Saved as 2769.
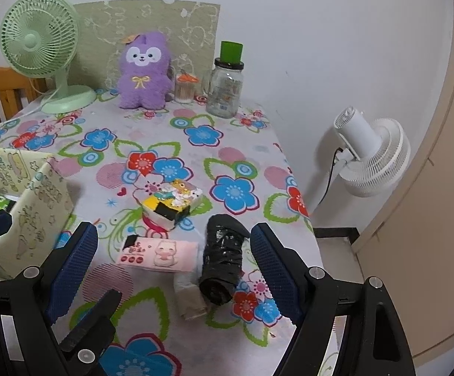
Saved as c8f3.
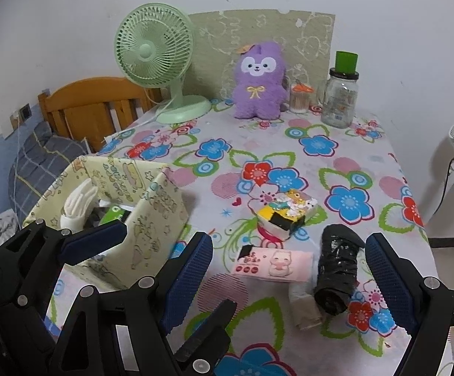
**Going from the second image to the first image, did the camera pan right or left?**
right

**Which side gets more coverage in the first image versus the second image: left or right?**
right

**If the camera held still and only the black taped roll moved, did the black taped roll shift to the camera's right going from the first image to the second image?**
yes

